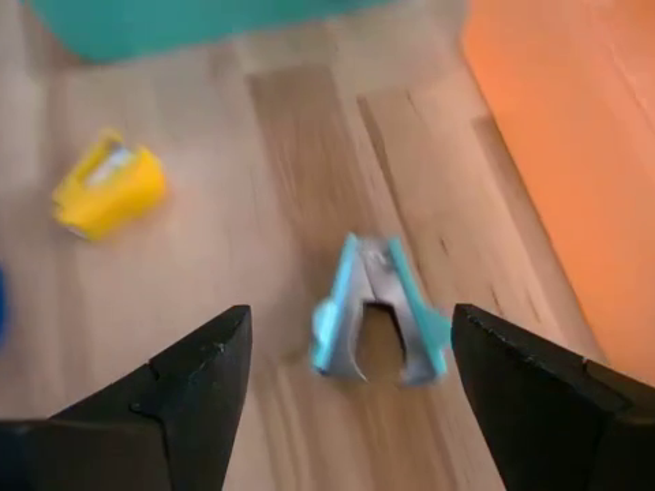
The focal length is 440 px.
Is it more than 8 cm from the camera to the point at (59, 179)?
yes
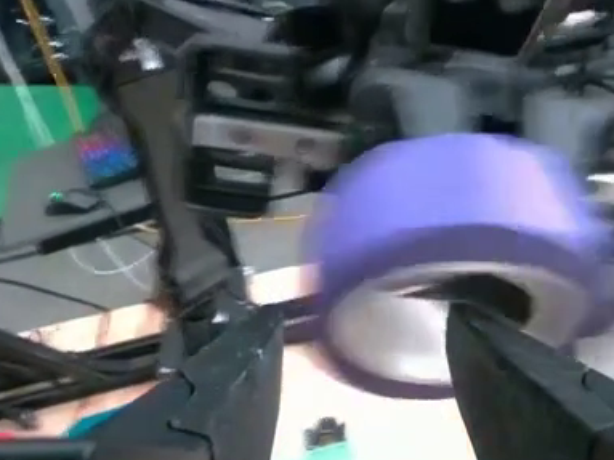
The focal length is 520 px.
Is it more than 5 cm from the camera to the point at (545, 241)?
yes
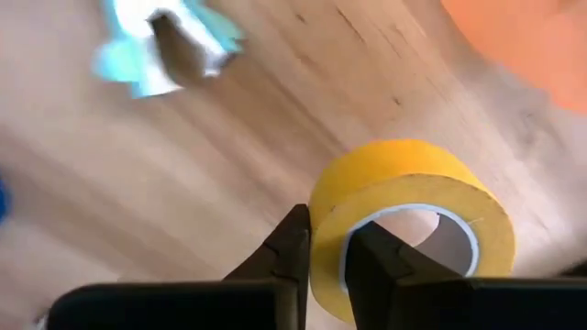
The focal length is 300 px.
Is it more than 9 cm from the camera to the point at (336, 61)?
yes
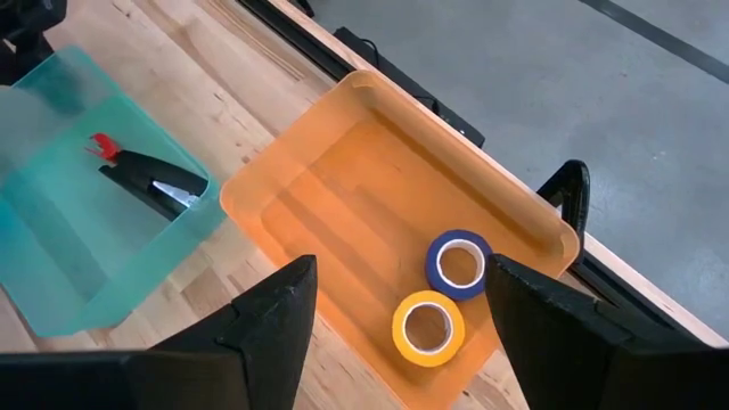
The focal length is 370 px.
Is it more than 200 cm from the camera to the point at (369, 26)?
no
